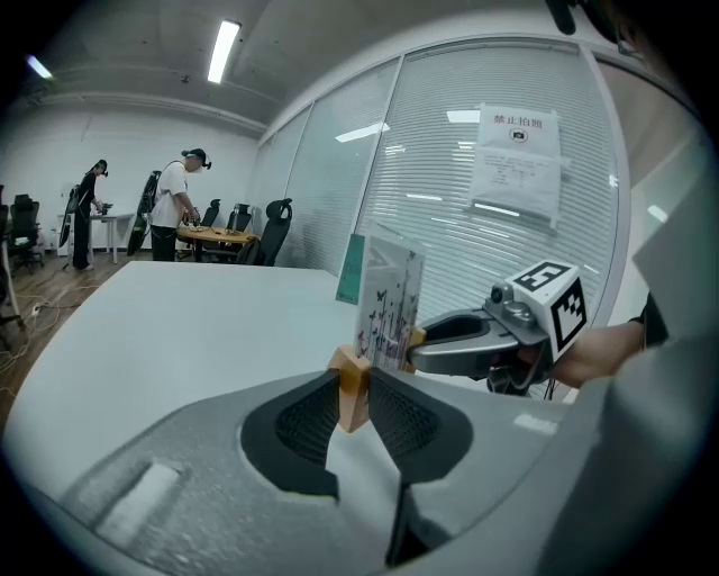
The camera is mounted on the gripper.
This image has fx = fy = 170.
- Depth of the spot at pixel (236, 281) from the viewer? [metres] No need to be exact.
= 0.57
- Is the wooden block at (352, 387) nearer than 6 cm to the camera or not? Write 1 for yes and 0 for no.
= 0
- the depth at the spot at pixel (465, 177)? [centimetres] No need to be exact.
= 54
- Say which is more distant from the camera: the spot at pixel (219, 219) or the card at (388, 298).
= spot at pixel (219, 219)
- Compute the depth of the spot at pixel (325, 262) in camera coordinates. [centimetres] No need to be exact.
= 115
